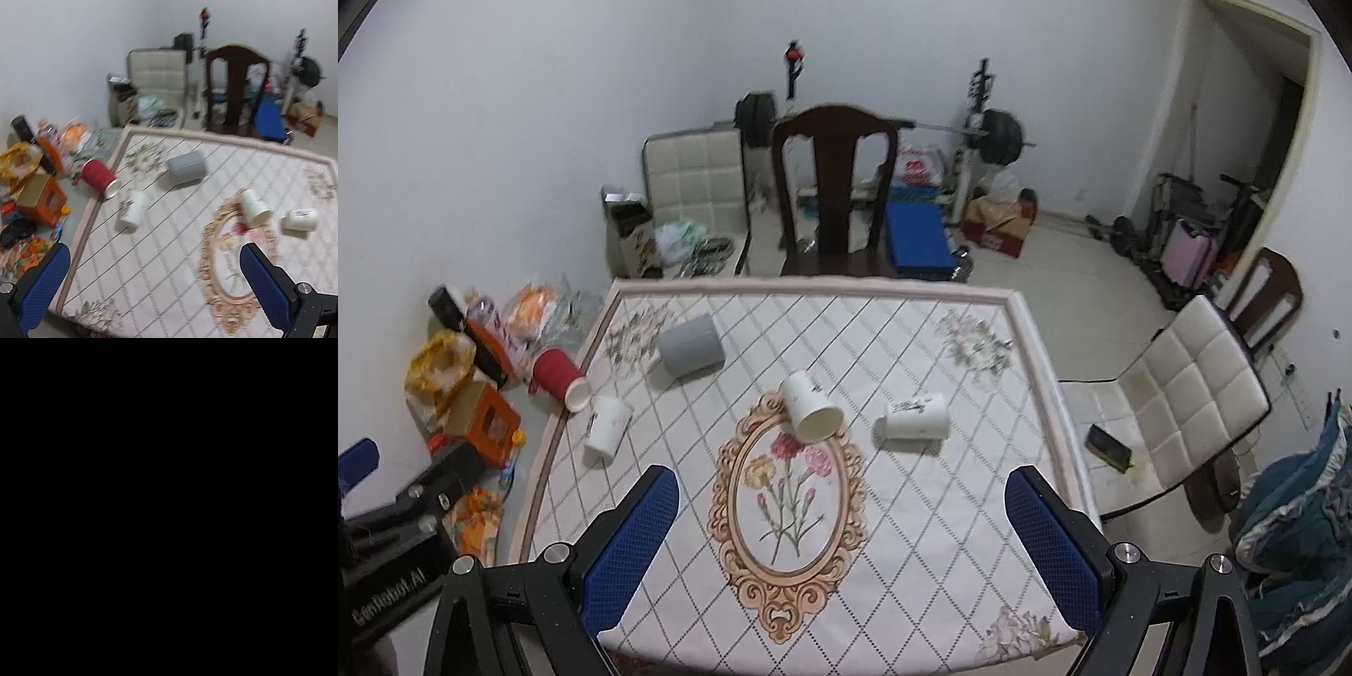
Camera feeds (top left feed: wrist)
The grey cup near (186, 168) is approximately 4.2 in in width.
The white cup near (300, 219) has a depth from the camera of 18.0 in.
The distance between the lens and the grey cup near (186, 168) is 22.7 in.
